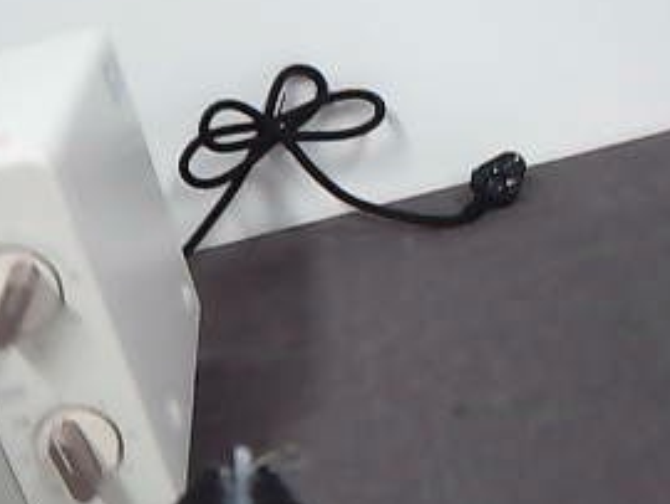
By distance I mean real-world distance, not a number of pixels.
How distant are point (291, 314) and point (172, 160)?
179 millimetres

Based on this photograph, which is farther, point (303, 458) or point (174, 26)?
point (174, 26)

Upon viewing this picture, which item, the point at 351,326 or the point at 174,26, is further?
the point at 174,26

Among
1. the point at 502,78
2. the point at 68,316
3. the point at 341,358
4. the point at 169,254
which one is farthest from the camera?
the point at 502,78

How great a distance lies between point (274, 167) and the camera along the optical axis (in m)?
0.817

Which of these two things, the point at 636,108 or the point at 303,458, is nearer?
the point at 303,458

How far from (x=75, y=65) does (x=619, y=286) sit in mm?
327

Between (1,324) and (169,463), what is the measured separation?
10.4cm

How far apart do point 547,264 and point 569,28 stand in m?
0.201

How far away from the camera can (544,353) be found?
0.602 meters

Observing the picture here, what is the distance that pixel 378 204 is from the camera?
2.621ft

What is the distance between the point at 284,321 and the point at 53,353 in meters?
0.268

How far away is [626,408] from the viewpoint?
21.37 inches

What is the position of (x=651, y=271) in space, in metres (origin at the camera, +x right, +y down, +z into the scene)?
(0.179, 0.012, 0.655)

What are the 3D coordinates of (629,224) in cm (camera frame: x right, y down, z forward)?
(18.1, -1.7, 71.3)

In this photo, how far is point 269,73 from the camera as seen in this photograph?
79.6 cm

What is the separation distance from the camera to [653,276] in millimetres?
649

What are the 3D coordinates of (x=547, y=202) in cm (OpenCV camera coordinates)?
(14.3, -3.3, 77.2)

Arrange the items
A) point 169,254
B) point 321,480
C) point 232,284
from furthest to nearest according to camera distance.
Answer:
point 232,284 > point 169,254 > point 321,480

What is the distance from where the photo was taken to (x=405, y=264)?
73.4 centimetres

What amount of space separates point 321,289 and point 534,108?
221 mm

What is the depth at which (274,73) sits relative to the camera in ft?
2.612

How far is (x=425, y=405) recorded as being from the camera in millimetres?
578
